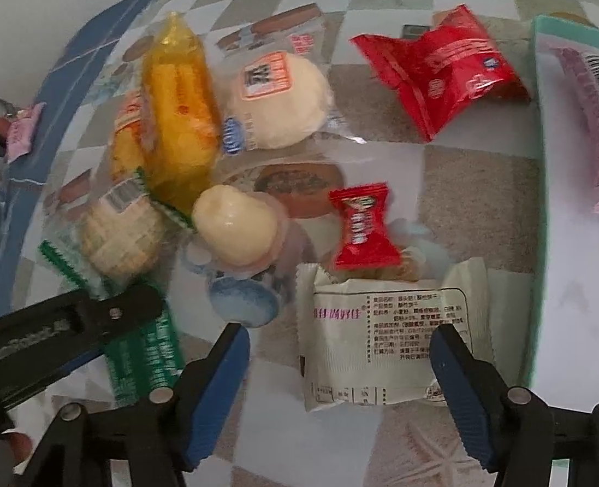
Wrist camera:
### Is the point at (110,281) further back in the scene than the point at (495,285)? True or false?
true

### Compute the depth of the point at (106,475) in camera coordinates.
approximately 0.058 m

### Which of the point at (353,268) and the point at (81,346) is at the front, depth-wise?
the point at (81,346)

